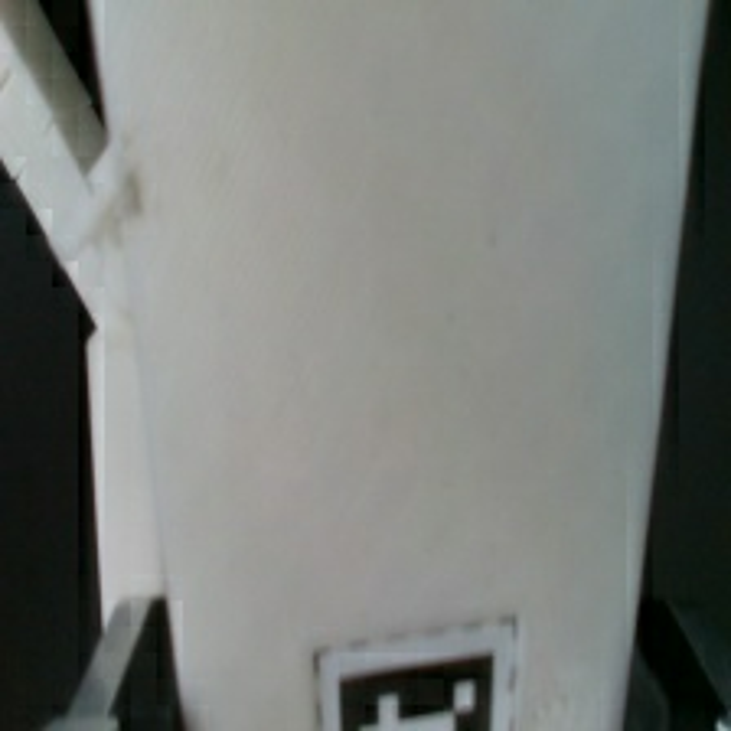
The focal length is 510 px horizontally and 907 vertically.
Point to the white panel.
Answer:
(393, 327)

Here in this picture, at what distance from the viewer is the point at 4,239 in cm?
19.4

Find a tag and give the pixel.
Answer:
(412, 693)
